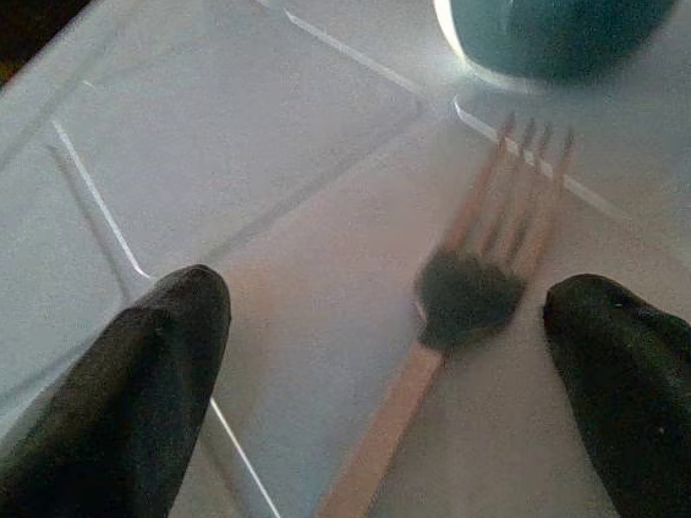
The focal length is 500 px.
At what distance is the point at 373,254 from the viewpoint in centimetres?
11.7

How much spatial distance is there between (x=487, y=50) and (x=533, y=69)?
0.01 meters

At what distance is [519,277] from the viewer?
10.9 cm

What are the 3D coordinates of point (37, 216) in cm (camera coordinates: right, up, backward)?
(-8.6, 1.2, -13.6)

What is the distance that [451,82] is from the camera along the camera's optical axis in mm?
165

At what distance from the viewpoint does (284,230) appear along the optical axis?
0.12 metres

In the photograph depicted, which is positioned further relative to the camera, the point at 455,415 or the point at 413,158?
the point at 413,158

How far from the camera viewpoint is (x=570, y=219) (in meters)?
0.12

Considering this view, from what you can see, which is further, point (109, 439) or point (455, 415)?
point (455, 415)

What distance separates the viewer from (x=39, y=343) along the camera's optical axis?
10.6cm

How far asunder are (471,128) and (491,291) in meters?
0.06

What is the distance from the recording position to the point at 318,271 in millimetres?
115

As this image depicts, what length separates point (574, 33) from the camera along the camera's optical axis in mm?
133

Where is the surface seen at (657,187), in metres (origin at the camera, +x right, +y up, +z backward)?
(0.081, 0.019, -0.125)

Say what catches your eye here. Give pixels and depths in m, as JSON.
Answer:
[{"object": "fork", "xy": [445, 345], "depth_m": 0.099}]

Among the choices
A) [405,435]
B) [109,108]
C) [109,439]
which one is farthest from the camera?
[109,108]

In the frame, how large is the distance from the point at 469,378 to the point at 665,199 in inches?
2.90

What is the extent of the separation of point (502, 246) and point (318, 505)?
6.9cm
